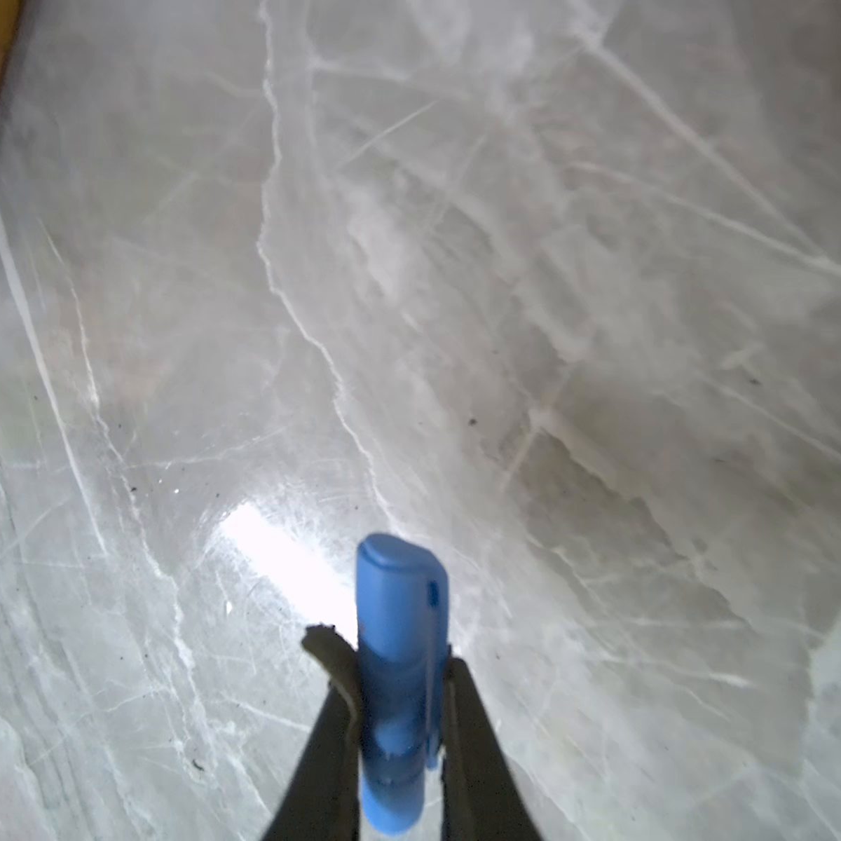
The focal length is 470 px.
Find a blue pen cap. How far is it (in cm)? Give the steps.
Pixel: (401, 573)
Endpoints: (361, 684), (441, 684)
Size in the image = 441 - 361 = 80 px
Actual size: about 1.4 cm
Depth = focal length * actual size / size in the image = 470 * 1.4 / 80 = 8.2 cm
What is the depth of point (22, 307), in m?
0.162
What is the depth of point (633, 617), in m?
0.137
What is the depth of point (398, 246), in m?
0.137
